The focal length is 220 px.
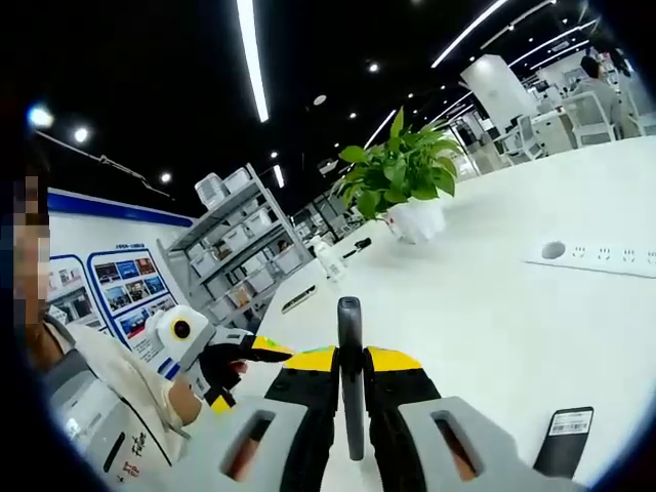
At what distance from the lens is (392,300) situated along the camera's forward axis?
39.9 cm

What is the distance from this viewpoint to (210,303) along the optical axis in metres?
2.413

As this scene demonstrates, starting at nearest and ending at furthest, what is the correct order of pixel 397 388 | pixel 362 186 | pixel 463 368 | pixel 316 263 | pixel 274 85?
pixel 397 388, pixel 463 368, pixel 362 186, pixel 316 263, pixel 274 85

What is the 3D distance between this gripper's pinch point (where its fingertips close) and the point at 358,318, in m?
0.028

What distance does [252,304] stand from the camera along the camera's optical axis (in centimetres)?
223.6

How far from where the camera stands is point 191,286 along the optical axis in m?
2.184

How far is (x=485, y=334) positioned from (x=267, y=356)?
0.236 metres

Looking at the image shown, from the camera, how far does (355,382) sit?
109mm

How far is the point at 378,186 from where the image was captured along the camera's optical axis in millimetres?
532

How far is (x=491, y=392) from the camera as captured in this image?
0.124 m

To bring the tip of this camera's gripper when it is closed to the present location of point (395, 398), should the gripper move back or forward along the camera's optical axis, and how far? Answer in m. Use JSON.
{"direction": "back", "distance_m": 0.065}

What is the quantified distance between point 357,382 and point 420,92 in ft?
19.572

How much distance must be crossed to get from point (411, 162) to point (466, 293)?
33.9 cm

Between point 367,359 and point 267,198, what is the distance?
2.407m

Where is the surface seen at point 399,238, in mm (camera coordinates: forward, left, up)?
(789, -197, 51)

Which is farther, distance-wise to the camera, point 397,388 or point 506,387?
point 506,387

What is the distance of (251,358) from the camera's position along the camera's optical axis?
0.681ft

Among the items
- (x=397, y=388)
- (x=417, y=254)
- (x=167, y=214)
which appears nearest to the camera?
(x=397, y=388)

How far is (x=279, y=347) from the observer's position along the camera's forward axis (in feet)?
0.646

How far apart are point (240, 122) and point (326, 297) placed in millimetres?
3109

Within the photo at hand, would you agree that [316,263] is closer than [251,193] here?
Yes

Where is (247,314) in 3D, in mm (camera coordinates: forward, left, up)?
(3124, 1596, -1007)

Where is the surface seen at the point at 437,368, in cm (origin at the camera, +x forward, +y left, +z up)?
(19.4, -9.8, -12.6)

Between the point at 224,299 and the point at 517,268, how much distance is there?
2.704m

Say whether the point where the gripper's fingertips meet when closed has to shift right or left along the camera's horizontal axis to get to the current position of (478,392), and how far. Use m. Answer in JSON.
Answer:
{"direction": "right", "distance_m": 0.105}

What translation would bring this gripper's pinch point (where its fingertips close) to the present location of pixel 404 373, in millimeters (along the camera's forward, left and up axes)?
(-50, -13, 4)

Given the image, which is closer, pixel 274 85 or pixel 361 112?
pixel 274 85
